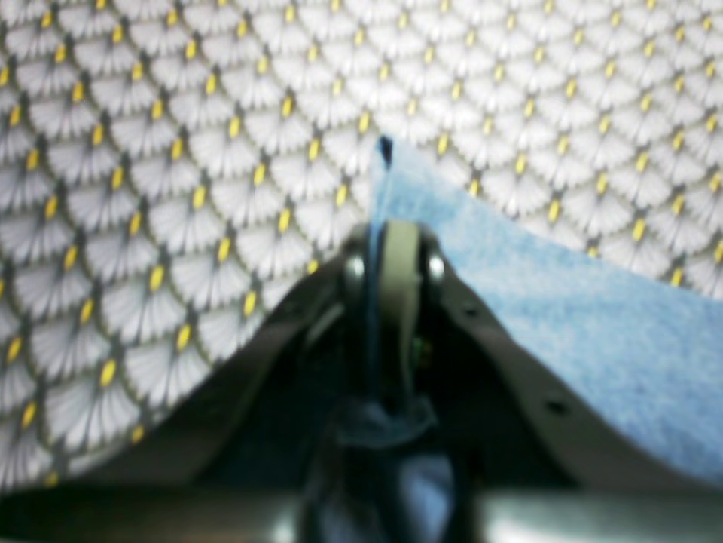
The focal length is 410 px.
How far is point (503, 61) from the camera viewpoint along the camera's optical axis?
21.8 cm

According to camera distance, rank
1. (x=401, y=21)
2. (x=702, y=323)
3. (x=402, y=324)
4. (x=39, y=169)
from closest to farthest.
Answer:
1. (x=402, y=324)
2. (x=702, y=323)
3. (x=39, y=169)
4. (x=401, y=21)

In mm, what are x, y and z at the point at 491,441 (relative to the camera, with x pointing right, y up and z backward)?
(23, -30, -70)

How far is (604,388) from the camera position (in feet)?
0.51

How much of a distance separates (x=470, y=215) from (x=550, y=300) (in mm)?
48

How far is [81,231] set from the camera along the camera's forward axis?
178 millimetres

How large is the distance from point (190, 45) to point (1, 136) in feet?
0.31

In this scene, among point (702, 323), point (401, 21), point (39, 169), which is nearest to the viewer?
point (702, 323)

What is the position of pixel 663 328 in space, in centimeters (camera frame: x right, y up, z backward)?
(12.3, -2.3, -15.9)

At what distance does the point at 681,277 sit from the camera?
0.597 ft

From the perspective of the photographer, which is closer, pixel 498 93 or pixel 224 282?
pixel 224 282

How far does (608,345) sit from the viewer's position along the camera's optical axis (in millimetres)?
159

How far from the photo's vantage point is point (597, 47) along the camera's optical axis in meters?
0.22

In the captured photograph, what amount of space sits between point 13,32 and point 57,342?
16.8cm

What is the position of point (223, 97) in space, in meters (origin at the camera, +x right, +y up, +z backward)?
(-0.066, 0.084, -0.202)

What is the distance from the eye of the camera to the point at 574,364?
157mm

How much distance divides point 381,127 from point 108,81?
134 millimetres

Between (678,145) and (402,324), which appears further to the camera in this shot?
(678,145)

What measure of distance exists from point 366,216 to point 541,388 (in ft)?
0.43

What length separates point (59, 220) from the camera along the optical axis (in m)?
0.18

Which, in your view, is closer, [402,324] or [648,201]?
[402,324]

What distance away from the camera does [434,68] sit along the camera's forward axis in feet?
0.71

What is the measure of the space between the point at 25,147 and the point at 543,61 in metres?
0.26
